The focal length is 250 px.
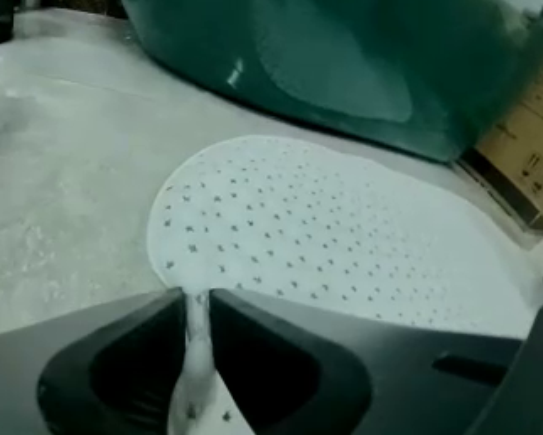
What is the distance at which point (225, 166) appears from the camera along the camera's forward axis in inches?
7.38

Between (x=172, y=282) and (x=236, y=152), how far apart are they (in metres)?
0.120

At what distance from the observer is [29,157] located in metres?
0.118

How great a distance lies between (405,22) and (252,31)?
0.190m

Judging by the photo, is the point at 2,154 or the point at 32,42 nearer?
the point at 2,154

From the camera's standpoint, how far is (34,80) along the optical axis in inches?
6.57

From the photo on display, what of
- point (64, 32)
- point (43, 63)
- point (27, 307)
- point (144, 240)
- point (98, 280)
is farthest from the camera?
point (64, 32)

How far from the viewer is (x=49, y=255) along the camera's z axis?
0.097m

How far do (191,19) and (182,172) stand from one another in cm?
20.7

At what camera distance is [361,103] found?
1.138ft

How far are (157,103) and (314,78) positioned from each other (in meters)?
0.193

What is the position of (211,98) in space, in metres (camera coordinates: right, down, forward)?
(-0.072, -0.153, 0.298)

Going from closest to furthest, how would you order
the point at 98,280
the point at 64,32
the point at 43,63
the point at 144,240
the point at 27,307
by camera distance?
1. the point at 27,307
2. the point at 98,280
3. the point at 144,240
4. the point at 43,63
5. the point at 64,32

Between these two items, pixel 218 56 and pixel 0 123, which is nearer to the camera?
pixel 0 123

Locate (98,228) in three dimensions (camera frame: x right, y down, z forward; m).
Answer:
(-0.094, 0.010, 0.121)

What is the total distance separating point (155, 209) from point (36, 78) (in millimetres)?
231

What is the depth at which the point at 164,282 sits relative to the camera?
12.8 centimetres

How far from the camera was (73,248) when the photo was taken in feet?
0.349

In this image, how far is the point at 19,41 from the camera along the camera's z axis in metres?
0.203

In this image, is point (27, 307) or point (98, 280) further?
point (98, 280)

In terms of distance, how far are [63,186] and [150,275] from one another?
0.263ft

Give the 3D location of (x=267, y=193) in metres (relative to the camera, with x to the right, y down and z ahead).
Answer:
(-0.003, -0.017, 0.187)

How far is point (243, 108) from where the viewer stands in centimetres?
31.4
